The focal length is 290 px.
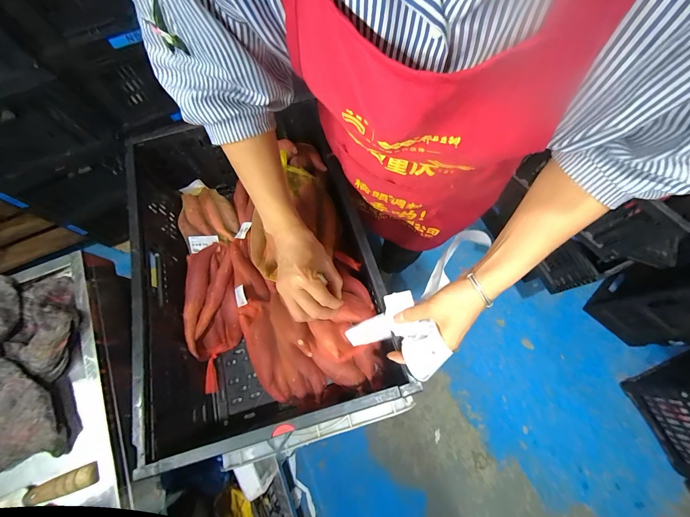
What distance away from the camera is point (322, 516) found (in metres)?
1.040

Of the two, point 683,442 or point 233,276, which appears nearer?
point 233,276

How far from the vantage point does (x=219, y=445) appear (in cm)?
39.2

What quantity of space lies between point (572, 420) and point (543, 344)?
28.9cm

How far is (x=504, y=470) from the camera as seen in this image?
1063 mm

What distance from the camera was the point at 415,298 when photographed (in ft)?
3.935

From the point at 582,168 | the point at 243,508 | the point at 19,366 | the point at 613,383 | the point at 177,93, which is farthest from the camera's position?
the point at 613,383

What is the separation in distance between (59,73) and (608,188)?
39.27 inches

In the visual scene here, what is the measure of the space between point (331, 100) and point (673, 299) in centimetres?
138.6

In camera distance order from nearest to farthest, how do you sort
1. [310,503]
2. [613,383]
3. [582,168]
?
[582,168], [310,503], [613,383]

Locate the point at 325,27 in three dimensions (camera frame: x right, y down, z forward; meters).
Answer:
(-0.013, -0.153, 0.196)

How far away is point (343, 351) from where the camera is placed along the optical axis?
1.436 feet

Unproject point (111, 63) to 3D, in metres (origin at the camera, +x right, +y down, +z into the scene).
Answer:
(-0.561, -0.468, 0.707)

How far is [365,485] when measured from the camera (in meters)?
1.085

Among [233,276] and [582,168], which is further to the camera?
[233,276]

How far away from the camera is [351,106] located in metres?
0.252

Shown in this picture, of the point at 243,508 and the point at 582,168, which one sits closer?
the point at 582,168

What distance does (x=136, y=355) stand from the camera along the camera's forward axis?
431 millimetres

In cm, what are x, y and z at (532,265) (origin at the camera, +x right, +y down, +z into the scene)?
(21.7, 0.8, 34.0)

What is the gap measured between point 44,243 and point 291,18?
1623 mm

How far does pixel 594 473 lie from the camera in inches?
42.21

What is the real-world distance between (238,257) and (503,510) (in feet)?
4.068

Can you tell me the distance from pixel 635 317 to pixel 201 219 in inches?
59.03
